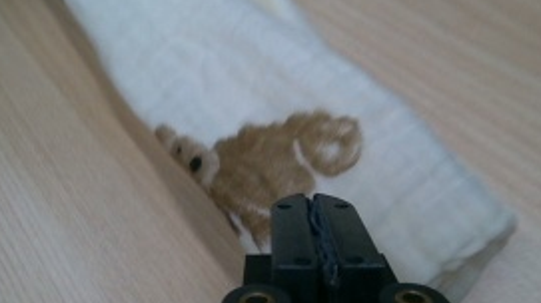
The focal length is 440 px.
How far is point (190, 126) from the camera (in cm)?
14.6
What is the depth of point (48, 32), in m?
0.201
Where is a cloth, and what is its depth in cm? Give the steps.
Location: (222, 64)
Edges: (199, 180), (333, 52)
Apparent span = sqrt((333 - 199)**2 + (180 - 52)**2) = 185 px
Actual span ~ 5.9 cm
Depth = focal length * actual span / apparent span = 440 * 5.9 / 185 = 14.0 cm
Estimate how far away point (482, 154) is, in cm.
15.1
